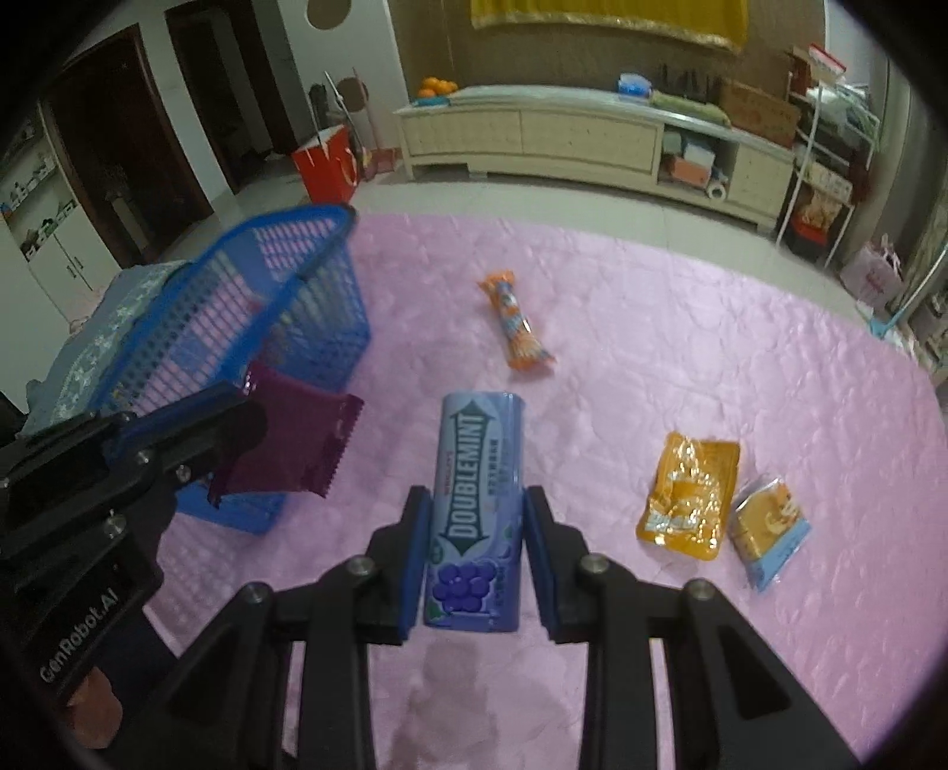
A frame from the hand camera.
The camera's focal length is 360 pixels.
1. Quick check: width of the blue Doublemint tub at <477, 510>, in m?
roughly 0.027 metres
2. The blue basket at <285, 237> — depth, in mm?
roughly 268 millimetres
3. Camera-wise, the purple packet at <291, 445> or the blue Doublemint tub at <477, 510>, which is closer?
the blue Doublemint tub
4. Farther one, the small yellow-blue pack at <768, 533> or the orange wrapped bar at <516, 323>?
the orange wrapped bar
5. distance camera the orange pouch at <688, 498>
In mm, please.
roughly 204 millimetres
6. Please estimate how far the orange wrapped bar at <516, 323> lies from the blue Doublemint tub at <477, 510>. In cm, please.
roughly 20.2 centimetres
